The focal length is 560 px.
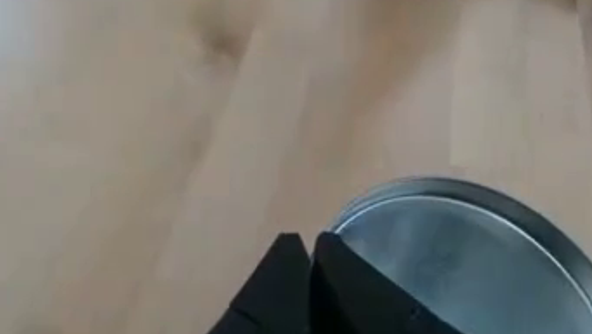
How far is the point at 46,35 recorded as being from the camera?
36.2 cm

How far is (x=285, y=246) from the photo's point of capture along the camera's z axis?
0.10 metres

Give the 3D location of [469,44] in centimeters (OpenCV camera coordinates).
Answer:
(12.5, -8.8, 41.7)

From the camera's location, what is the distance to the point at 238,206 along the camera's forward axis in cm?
30.3

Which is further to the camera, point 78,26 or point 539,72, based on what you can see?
point 539,72

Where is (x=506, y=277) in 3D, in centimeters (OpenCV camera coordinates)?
(4.8, 2.6, 13.3)

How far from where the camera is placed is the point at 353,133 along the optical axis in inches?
13.68

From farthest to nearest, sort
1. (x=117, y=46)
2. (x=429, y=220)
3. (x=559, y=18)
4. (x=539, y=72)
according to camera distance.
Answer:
(x=559, y=18)
(x=539, y=72)
(x=117, y=46)
(x=429, y=220)

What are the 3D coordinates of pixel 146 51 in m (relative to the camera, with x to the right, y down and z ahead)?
(-0.099, -0.076, 0.366)

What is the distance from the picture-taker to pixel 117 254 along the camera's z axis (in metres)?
0.28

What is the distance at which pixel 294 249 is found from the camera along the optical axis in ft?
0.32

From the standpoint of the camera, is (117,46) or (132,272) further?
(117,46)

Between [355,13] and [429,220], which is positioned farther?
[355,13]

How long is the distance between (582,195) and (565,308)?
235mm

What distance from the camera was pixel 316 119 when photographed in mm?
350

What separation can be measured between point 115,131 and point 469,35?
26.4cm

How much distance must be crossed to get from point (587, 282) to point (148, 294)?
0.19m

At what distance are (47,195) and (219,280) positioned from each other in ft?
0.34

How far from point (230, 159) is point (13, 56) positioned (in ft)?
0.52

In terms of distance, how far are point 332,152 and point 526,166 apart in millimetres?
120

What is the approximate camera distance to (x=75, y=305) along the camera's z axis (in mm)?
256

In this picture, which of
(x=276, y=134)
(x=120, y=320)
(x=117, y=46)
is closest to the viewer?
(x=120, y=320)

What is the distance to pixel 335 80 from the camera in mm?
374
